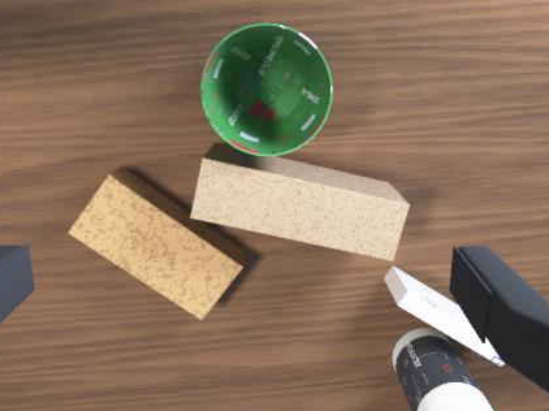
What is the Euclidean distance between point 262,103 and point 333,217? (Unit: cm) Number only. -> 12.7
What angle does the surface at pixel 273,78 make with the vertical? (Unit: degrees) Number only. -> 90
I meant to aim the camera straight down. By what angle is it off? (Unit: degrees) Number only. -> 15
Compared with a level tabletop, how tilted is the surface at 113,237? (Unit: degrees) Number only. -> 0
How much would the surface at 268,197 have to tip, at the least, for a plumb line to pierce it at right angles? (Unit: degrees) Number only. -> 0
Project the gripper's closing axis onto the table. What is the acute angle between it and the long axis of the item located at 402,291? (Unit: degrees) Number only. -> 32
